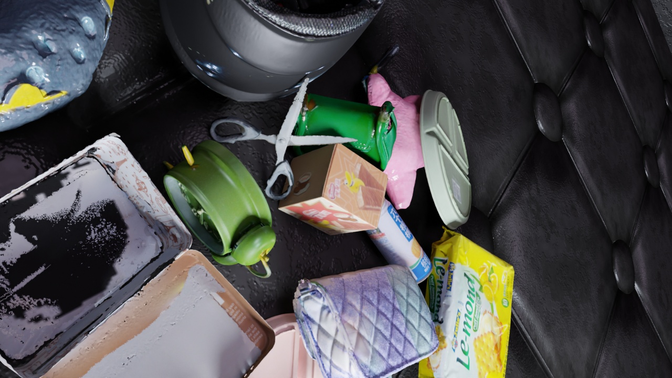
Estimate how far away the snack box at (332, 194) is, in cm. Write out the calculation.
Opposite edges: (280, 200), (384, 200)
True span across the line of sight ≈ 13.3 cm
Span in the image = 384 - 280 = 104 px
Focal length ≈ 480 px
Depth = focal length * true span / span in the image = 480 * 13.3 / 104 = 61.4 cm
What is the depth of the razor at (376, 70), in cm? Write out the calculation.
Opposite edges: (397, 44), (363, 89)
True span across the line of sight ≈ 9.0 cm
Span in the image = sqrt((397 - 363)^2 + (89 - 44)^2) = 56 px
Depth = focal length * true span / span in the image = 480 * 9.0 / 56 = 77.1 cm
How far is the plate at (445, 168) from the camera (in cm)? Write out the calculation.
Opposite edges: (433, 90), (456, 228)
True span across the line of sight ≈ 22.5 cm
Span in the image = sqrt((456 - 433)^2 + (228 - 90)^2) = 140 px
Depth = focal length * true span / span in the image = 480 * 22.5 / 140 = 77.1 cm
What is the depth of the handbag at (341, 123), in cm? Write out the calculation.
Opposite edges: (303, 103), (395, 140)
True span across the line of sight ≈ 12.7 cm
Span in the image = sqrt((395 - 303)^2 + (140 - 103)^2) = 99 px
Depth = focal length * true span / span in the image = 480 * 12.7 / 99 = 61.6 cm
